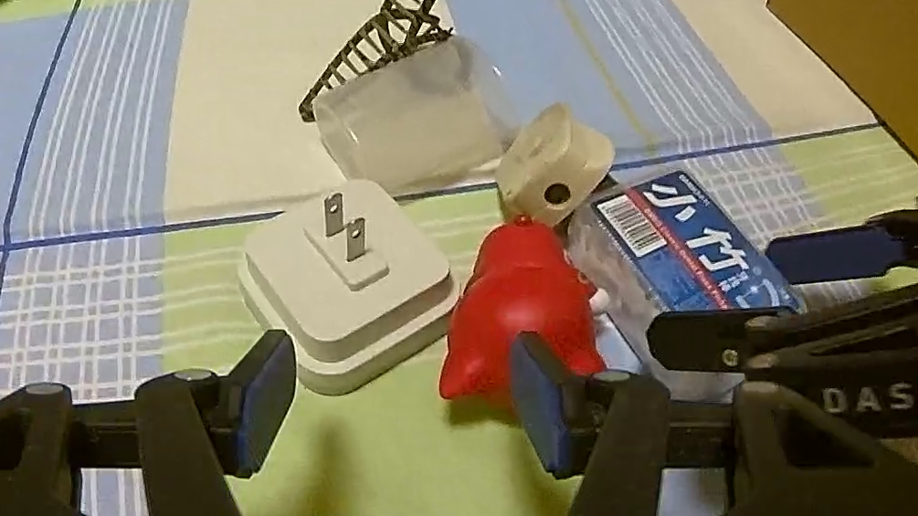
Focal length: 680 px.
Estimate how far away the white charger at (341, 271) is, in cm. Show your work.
True size ~ 6.3 cm
Opposite edges: (300, 205), (397, 362)
Apparent size = sqrt((397 - 300)**2 + (362 - 205)**2) = 185 px
Depth = focal length * true size / apparent size = 680 * 6.3 / 185 = 23.2 cm
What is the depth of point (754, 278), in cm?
21.7
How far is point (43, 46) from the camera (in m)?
0.338
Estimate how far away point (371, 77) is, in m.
0.280
